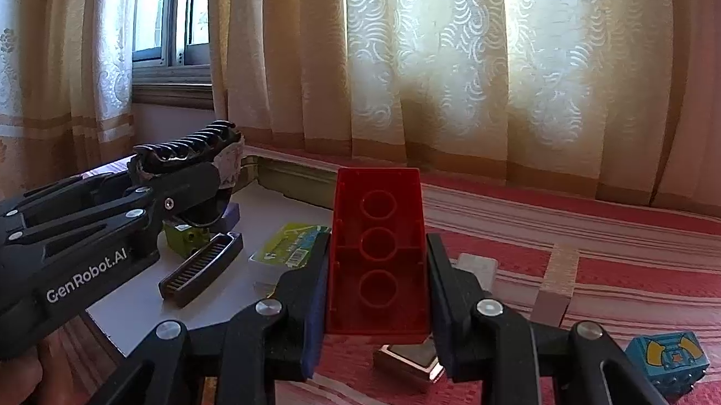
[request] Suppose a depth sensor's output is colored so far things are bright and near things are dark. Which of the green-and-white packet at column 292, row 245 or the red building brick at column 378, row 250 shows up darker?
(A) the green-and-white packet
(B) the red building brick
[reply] (B) the red building brick
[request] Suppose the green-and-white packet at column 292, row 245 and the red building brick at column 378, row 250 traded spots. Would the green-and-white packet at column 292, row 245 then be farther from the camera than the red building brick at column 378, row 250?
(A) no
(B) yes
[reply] (A) no
